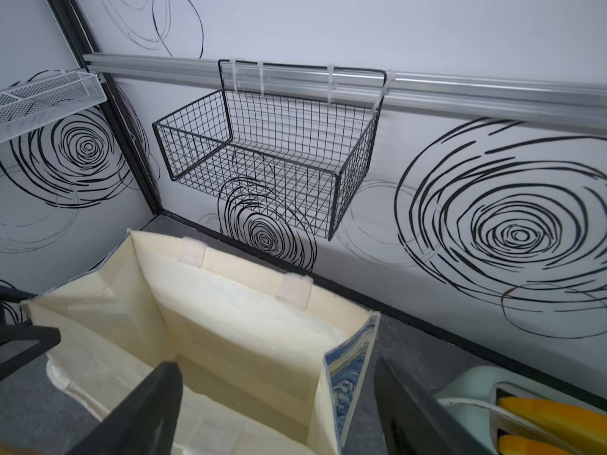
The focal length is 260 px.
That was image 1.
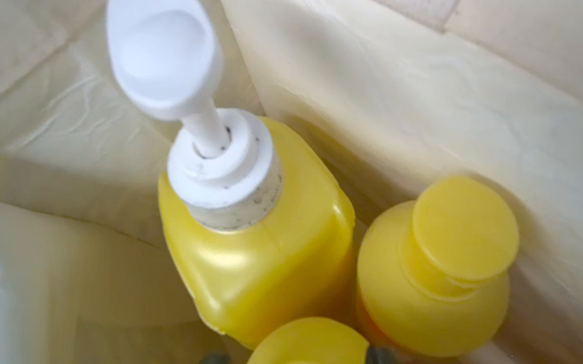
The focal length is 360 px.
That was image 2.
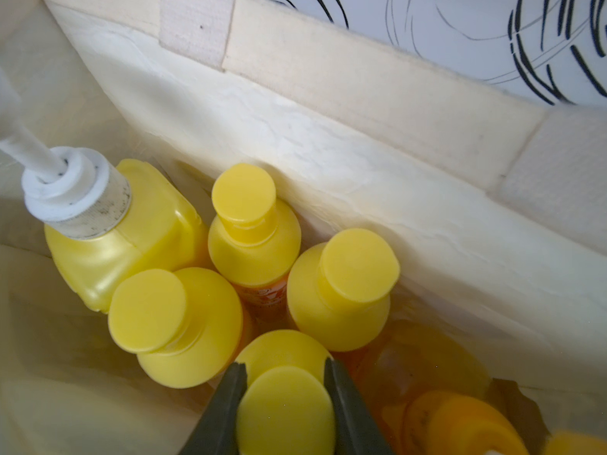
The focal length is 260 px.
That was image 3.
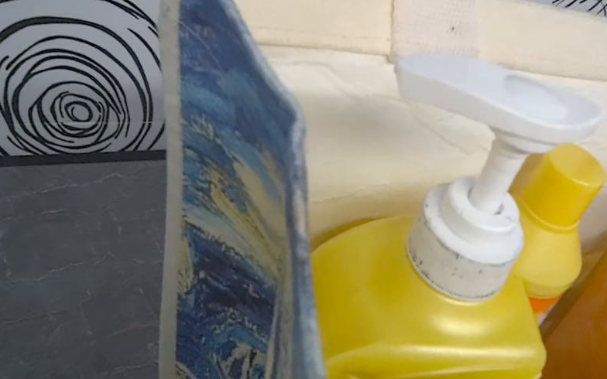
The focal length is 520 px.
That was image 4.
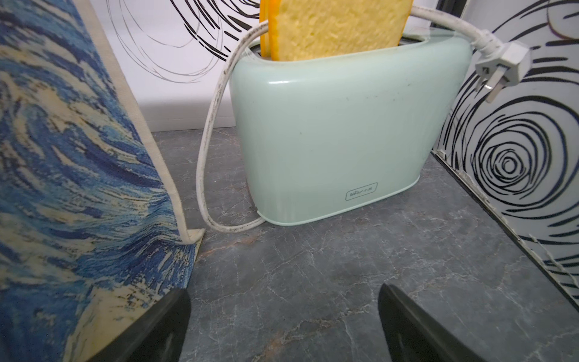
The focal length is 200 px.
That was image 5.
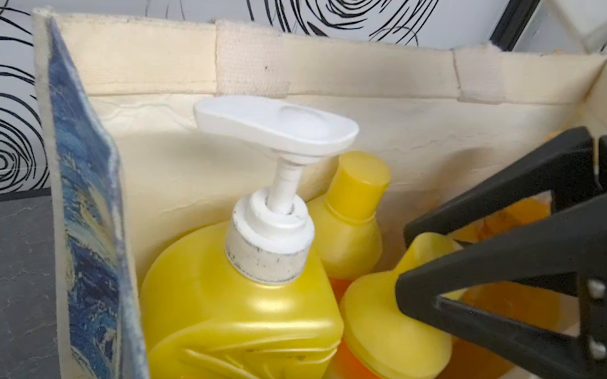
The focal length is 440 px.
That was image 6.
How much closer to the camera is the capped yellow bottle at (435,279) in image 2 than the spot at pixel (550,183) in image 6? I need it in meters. 0.087m
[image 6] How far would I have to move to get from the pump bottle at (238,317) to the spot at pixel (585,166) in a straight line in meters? 0.145m
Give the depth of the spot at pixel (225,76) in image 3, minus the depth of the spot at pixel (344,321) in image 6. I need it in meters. -0.090m
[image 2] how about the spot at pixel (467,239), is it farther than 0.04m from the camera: Yes
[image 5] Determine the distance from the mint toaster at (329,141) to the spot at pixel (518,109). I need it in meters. 0.284m
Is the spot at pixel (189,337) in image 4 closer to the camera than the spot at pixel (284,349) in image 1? Yes
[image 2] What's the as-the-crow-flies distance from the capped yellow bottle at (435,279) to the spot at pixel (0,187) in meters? 0.156m
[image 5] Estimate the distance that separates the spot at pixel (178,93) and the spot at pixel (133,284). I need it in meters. 0.387m
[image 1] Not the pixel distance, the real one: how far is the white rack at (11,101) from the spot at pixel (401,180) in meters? 0.746m
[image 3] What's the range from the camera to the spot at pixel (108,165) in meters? 0.107m
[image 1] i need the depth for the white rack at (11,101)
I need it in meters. 0.438m
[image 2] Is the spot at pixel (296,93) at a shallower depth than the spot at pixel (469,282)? No
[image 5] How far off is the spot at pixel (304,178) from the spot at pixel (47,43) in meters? 0.173m
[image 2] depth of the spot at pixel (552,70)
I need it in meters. 0.097m
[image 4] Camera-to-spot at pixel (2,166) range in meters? 0.512m
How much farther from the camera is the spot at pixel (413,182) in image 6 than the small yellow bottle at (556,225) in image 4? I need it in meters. 0.098m
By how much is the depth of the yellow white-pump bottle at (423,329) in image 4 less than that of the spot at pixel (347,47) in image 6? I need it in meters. 0.099m
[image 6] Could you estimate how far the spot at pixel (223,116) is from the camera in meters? 0.145m
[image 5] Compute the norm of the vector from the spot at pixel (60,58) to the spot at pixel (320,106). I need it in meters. 0.149m
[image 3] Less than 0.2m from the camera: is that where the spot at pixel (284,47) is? Yes
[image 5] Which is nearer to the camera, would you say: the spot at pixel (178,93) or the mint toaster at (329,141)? The mint toaster at (329,141)
